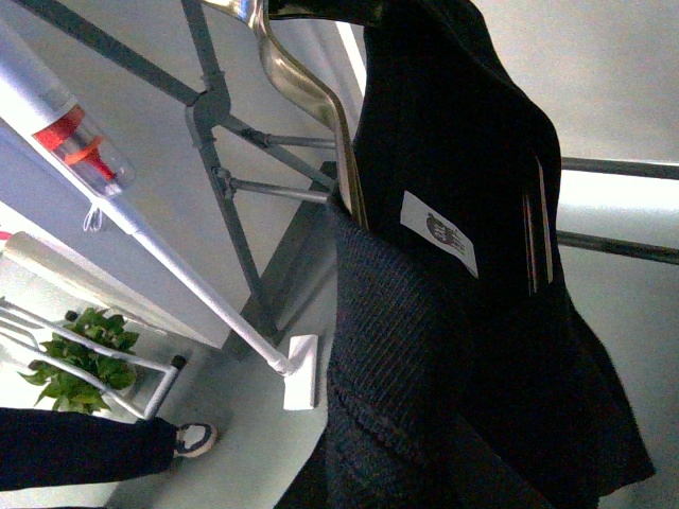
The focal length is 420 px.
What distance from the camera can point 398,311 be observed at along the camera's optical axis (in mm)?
63

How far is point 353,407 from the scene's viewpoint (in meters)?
0.063

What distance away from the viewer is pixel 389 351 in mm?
62

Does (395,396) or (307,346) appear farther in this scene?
(307,346)

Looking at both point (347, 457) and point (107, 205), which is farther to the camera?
point (107, 205)

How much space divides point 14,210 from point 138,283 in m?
0.301

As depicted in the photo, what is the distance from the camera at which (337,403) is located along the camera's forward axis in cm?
6.5

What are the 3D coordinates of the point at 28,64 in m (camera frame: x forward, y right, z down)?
(0.599, -0.446, -0.280)

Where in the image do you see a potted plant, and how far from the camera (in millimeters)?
(80, 361), 1314 millimeters

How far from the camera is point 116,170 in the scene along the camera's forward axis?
73.9 centimetres

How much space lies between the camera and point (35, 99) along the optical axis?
2.019 ft

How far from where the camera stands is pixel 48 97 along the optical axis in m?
0.626

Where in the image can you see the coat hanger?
(308, 95)

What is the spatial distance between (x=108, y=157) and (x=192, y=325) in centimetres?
59.4

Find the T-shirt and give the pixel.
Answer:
(456, 318)

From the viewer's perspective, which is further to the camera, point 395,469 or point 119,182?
point 119,182

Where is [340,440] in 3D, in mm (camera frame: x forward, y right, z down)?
(62, 0, 27)

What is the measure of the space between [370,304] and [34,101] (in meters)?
0.753

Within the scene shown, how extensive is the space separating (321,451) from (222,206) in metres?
1.046

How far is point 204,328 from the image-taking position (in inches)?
48.68
